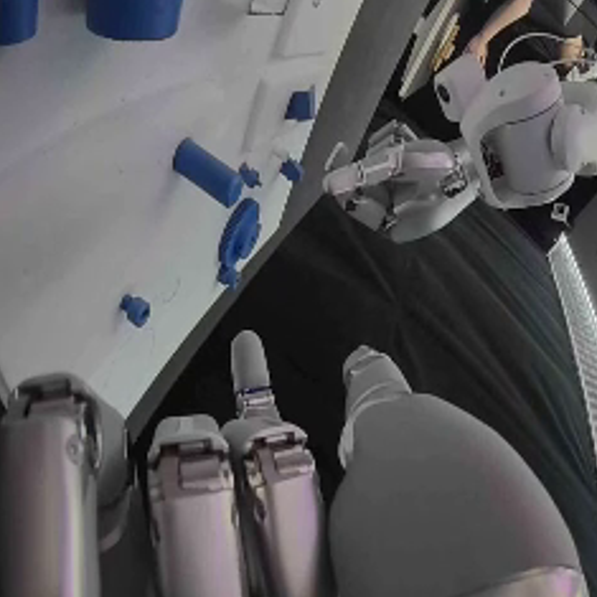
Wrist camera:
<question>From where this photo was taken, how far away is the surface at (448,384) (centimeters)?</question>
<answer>94.3 cm.</answer>
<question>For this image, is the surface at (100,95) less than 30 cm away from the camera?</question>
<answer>Yes.</answer>
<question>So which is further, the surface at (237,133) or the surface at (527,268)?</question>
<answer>The surface at (527,268).</answer>
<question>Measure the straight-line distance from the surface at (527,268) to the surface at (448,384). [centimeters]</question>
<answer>155.4 cm.</answer>
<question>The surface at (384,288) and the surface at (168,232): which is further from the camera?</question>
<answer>The surface at (384,288).</answer>
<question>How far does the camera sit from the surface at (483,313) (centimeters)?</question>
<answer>130.7 cm.</answer>
